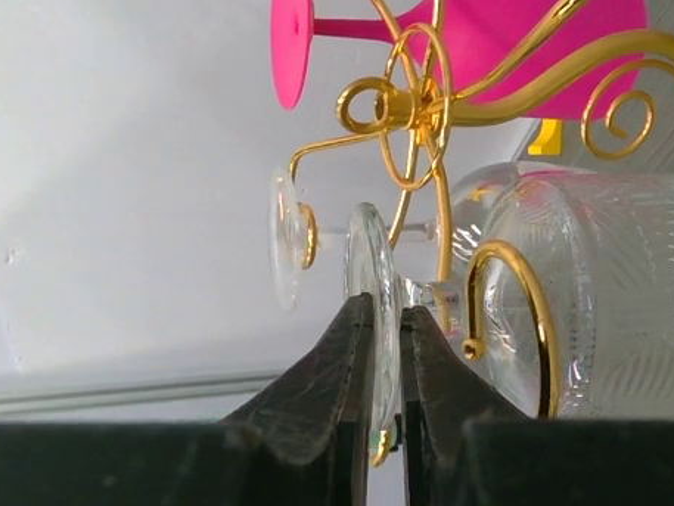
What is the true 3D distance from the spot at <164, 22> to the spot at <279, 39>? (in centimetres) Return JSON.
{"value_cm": 29.1}

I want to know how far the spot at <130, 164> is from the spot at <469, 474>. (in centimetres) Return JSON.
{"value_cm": 69.4}

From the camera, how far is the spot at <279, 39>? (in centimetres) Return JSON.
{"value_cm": 30.4}

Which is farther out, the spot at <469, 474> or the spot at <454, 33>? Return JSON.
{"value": "spot at <454, 33>"}

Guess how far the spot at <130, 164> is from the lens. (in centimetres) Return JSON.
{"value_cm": 68.3}

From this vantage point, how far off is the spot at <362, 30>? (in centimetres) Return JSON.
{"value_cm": 29.0}

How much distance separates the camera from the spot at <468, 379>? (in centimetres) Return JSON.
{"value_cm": 9.3}

